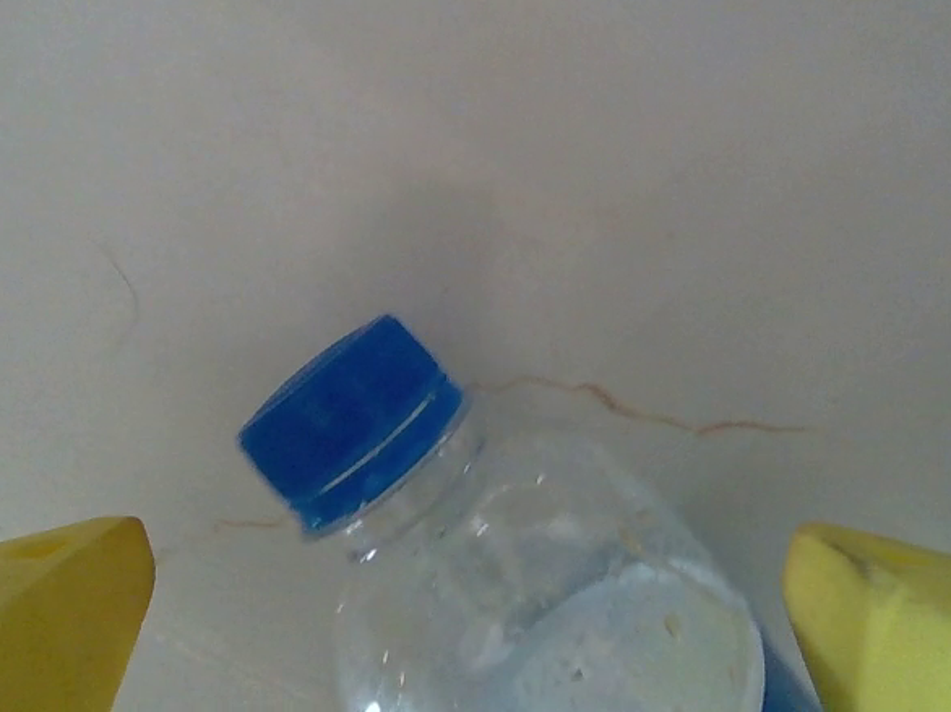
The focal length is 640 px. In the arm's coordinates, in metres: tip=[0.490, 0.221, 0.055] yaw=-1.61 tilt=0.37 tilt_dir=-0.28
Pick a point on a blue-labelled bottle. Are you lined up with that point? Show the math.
Blue-labelled bottle: pixel (526, 581)
Going straight down, the gripper lands at: (453, 474)
Error right in the image ≈ 0.013 m
Error up in the image ≈ -0.018 m
Image right, in the arm's axes = (cos(yaw), sin(yaw)) = (cos(-1.61), sin(-1.61)) = (-0.039, -0.999)
Image up, in the arm's axes = (-sin(yaw), cos(yaw)) = (0.999, -0.039)
Move = error right · image right + error up · image up = 0.013 · (-0.039, -0.999) + (-0.018) · (0.999, -0.039) = (-0.018, -0.012) m
Target = tip + move = (0.490, 0.221) + (-0.018, -0.012) = (0.472, 0.209) m
Length of the move = √((-0.018)² + (-0.012)²) = 0.022 m
Lined up (within 0.02 m)? 0.022 ≥ 0.02, so no
